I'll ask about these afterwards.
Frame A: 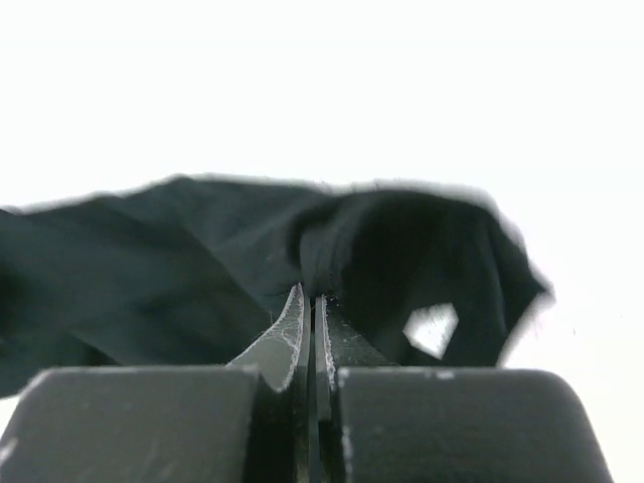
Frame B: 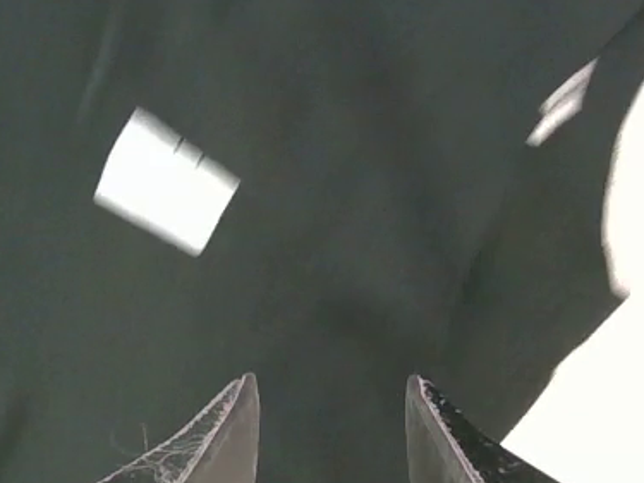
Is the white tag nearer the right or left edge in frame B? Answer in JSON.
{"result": "left"}
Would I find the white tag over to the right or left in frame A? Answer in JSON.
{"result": "right"}
